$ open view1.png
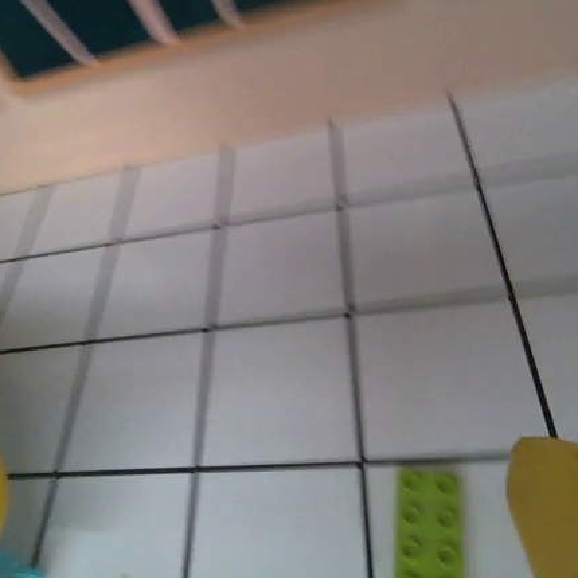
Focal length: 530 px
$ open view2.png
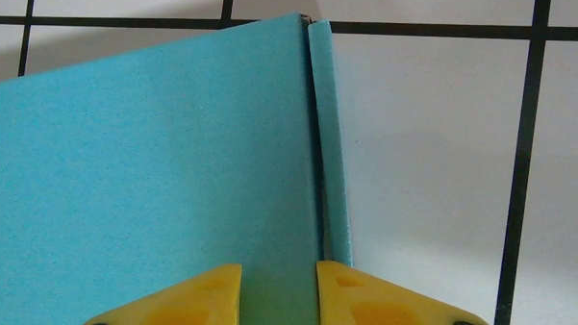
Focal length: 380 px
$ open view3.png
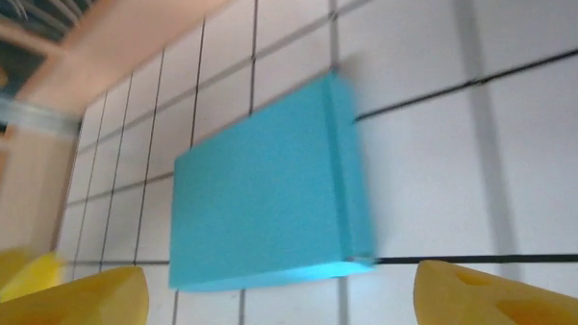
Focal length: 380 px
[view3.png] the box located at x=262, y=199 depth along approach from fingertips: 17cm
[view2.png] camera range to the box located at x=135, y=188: 11cm
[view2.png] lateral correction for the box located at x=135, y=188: Left
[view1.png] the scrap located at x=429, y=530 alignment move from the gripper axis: Right: 9cm, down: 16cm
